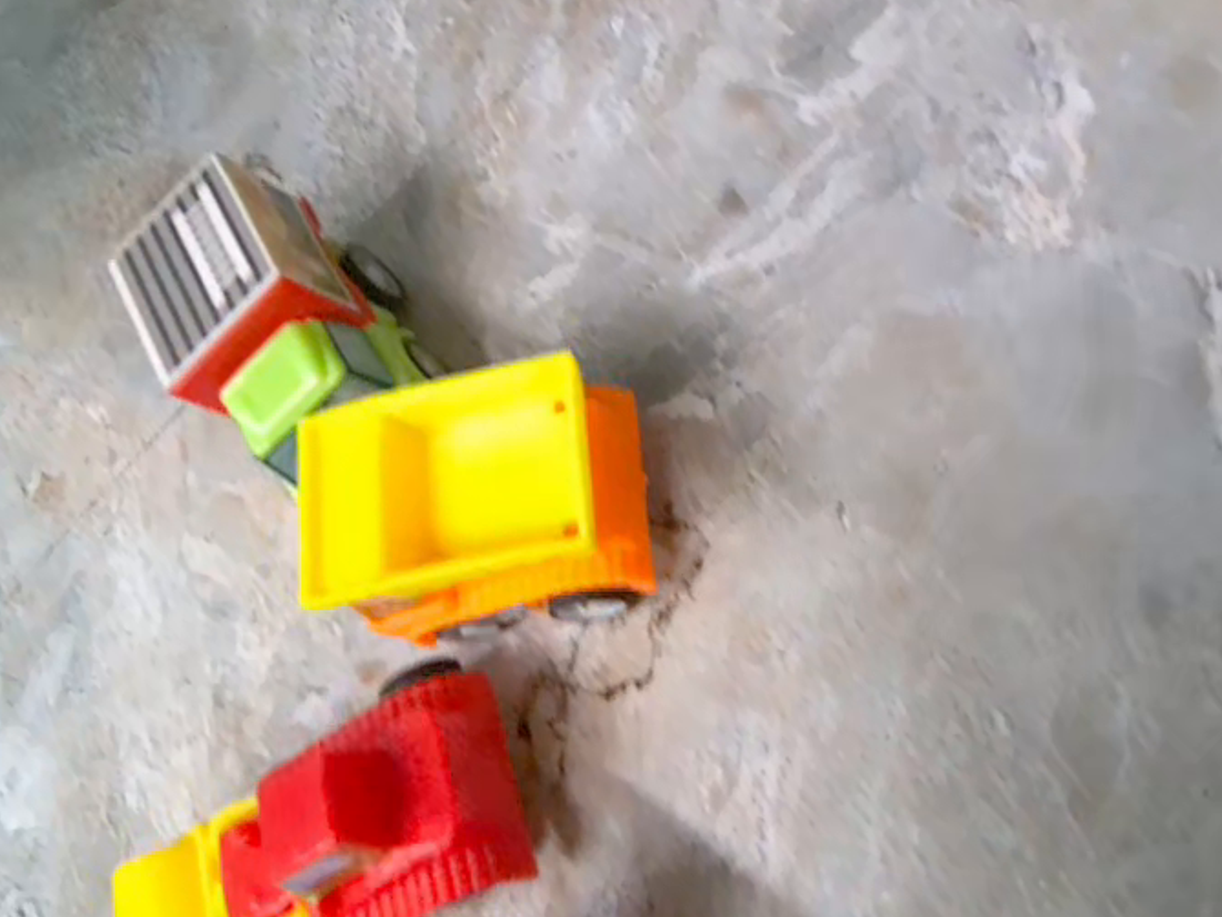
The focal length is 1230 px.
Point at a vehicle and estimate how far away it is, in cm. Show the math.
Location: (470, 510)
Opposite edges: (301, 527), (644, 476)
Apparent size = √((644 - 301)² + (527 - 476)²) = 347 px
Actual size ≈ 4.8 cm
Depth = focal length × actual size / apparent size = 1230 × 4.8 / 347 = 17.0 cm
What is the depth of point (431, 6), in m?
0.235
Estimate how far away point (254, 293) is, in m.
0.185
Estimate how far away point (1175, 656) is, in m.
0.152
